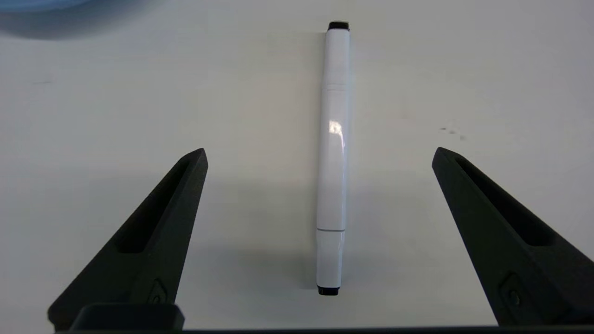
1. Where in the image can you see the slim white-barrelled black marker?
x=333, y=157
